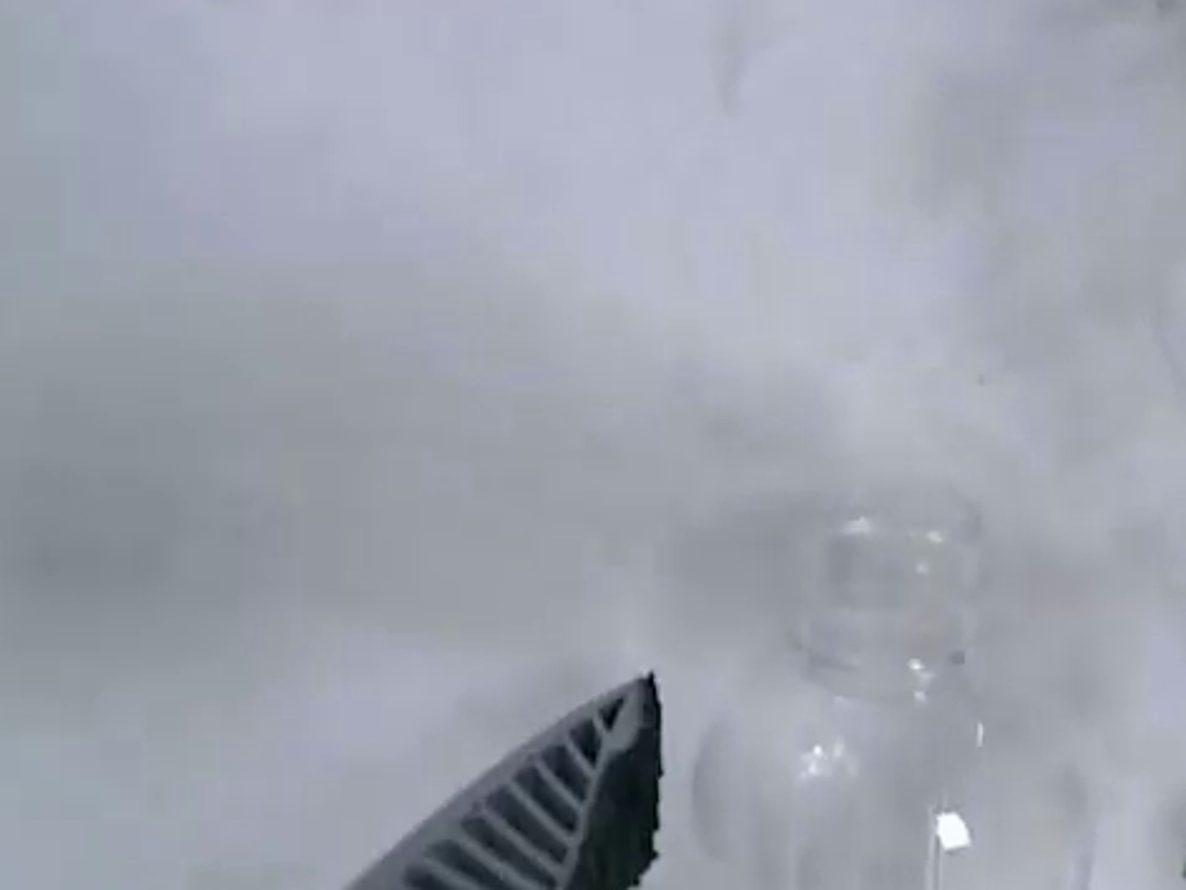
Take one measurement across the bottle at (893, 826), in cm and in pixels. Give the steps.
Physical size: about 4.7 cm
Edge pixels: (719, 860), (1074, 792)
Apparent size = sqrt((1074 - 719)^2 + (860 - 792)^2) = 361 px
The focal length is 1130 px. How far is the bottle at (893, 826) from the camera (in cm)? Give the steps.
Depth = focal length * physical size / apparent size = 1130 * 4.7 / 361 = 14.7 cm
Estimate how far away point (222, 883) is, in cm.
15.1
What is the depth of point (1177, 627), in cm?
13.4
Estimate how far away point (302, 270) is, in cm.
11.6
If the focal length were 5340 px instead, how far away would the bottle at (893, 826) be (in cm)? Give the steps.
Depth = focal length * physical size / apparent size = 5340 * 4.7 / 361 = 69.5 cm
